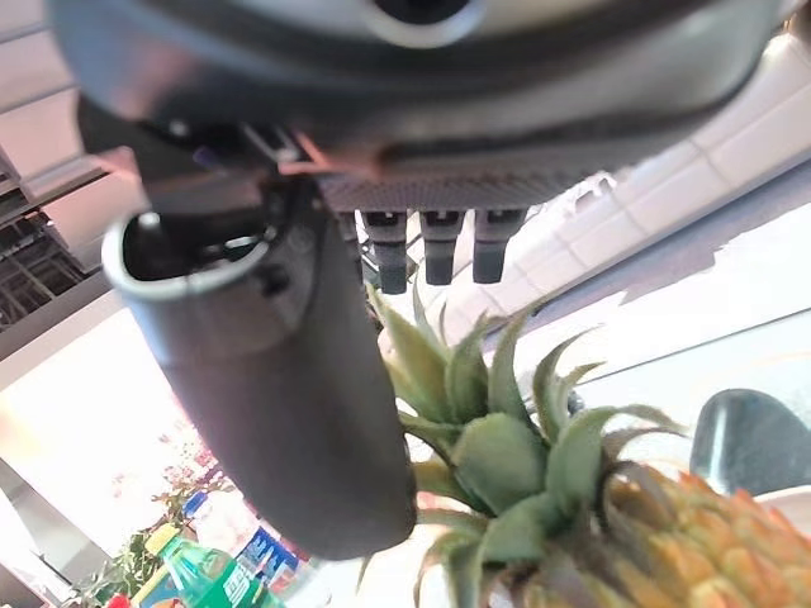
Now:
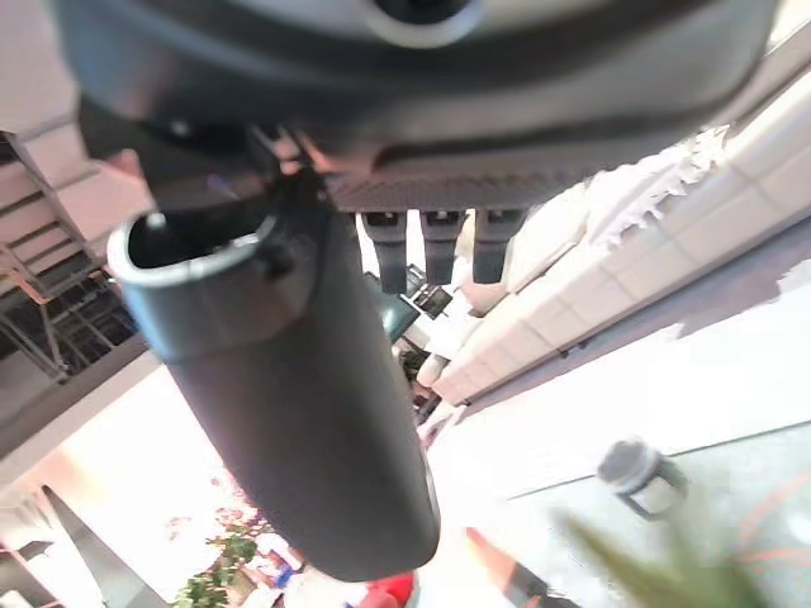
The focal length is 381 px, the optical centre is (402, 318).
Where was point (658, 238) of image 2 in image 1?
[610, 207]
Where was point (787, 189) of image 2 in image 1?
[733, 163]
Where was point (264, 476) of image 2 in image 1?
on the gripper
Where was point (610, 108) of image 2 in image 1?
on the gripper
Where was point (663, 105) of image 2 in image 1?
on the gripper
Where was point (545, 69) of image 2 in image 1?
on the gripper
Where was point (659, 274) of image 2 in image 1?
[610, 243]
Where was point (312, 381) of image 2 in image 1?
on the gripper
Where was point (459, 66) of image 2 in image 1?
on the gripper
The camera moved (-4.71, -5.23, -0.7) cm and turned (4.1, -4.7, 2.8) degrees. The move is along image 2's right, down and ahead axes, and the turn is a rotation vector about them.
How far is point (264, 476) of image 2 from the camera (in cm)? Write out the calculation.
Same point in image 1: it moves with the camera, so can't triangulate
Estimated depth: about 7.7 cm
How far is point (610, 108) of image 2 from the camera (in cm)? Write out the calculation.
Same point in image 1: it moves with the camera, so can't triangulate
Estimated depth: about 4.6 cm
